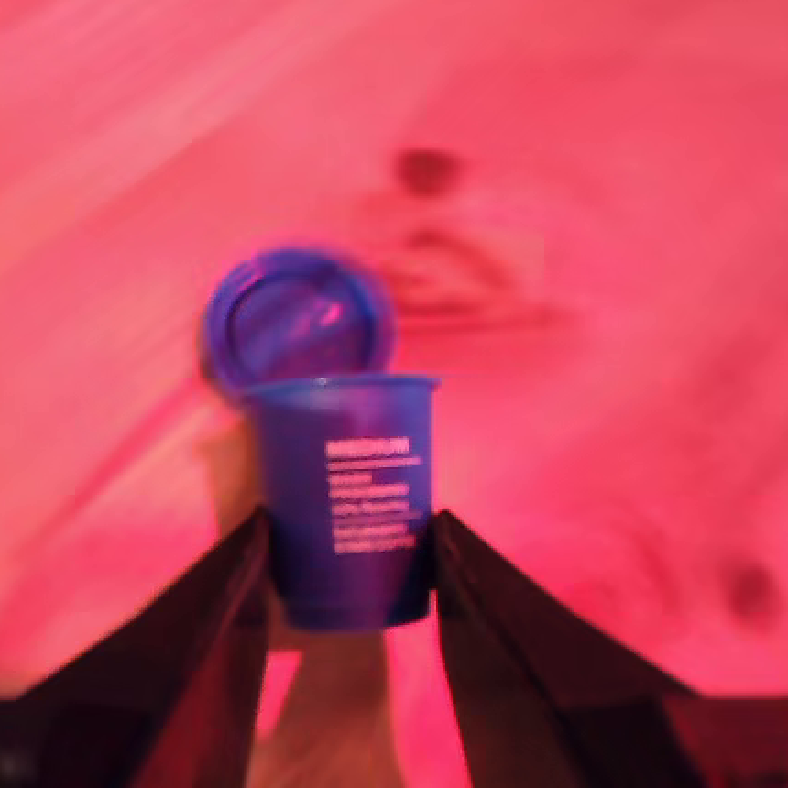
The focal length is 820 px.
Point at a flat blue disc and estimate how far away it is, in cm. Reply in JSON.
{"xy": [295, 317], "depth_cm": 16.8}
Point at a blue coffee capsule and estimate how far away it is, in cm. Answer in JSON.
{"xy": [341, 495], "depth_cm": 11.5}
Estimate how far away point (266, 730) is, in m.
0.14
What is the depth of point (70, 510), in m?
0.15
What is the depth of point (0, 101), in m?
0.17
